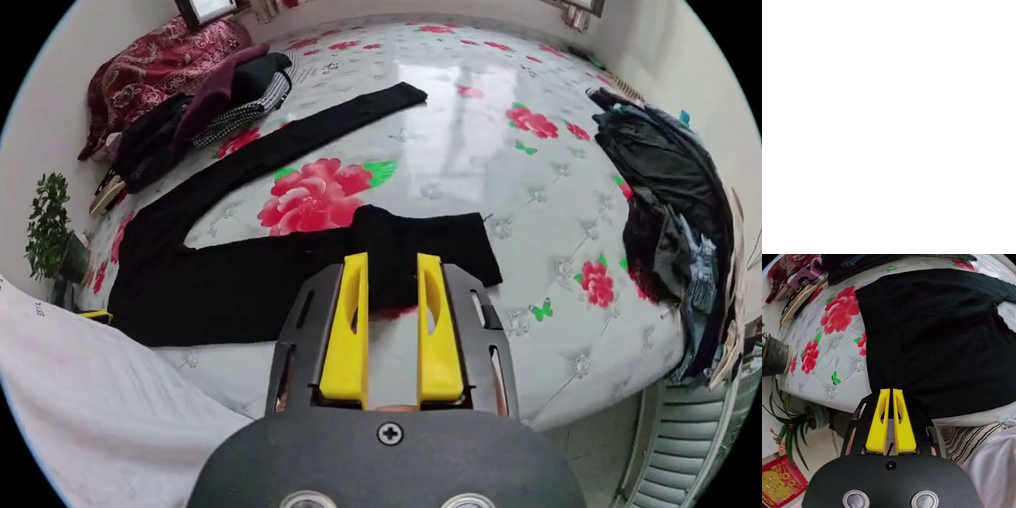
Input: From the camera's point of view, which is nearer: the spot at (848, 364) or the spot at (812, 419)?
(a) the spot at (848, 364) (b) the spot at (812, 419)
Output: a
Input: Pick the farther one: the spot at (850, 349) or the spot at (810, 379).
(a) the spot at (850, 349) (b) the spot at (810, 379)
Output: b
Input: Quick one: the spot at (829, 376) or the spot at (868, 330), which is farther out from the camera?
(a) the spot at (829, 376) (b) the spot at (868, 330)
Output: a
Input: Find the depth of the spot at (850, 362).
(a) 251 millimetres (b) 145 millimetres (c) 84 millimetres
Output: a
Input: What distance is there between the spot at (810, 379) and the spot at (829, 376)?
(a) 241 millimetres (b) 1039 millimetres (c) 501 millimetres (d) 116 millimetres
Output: d
